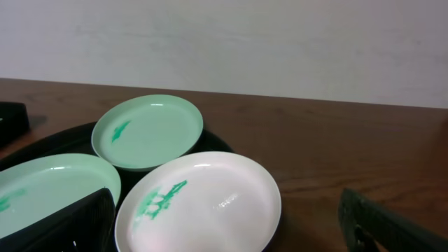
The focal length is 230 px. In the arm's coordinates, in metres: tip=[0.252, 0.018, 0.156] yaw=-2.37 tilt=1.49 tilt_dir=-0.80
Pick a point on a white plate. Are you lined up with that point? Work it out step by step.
White plate: at (210, 203)
Going straight down, the gripper lands: below the picture
Gap right in the picture ≈ -0.014 m
Gap up in the picture ≈ 0.132 m
Picture right, in the arm's axes = (cos(yaw), sin(yaw)) = (cos(-2.37), sin(-2.37)) = (-0.717, -0.697)
Picture up, in the arm's axes = (-sin(yaw), cos(yaw)) = (0.697, -0.717)
Move = gap right × picture right + gap up × picture up = -0.014 × (-0.717, -0.697) + 0.132 × (0.697, -0.717) = (0.102, -0.085) m
Goal = tip + move = (0.252, 0.018) + (0.102, -0.085) = (0.354, -0.067) m
Distance to move = √(0.102² + (-0.085)²) = 0.133 m
Lined up (within 0.02 m)? 0.133 ≥ 0.02, so no
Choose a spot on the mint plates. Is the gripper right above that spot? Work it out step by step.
Mint plates: at (43, 192)
Going straight down, the gripper lands: below the picture
Gap right in the picture ≈ -0.237 m
Gap up in the picture ≈ 0.148 m
Picture right, in the arm's axes = (cos(yaw), sin(yaw)) = (cos(-2.37), sin(-2.37)) = (-0.717, -0.697)
Picture up, in the arm's axes = (-sin(yaw), cos(yaw)) = (0.697, -0.717)
Move = gap right × picture right + gap up × picture up = -0.237 × (-0.717, -0.697) + 0.148 × (0.697, -0.717) = (0.273, 0.059) m
Goal = tip + move = (0.252, 0.018) + (0.273, 0.059) = (0.525, 0.077) m
Distance to move = √(0.273² + 0.059²) = 0.279 m
Lined up (within 0.02 m)? 0.279 ≥ 0.02, so no
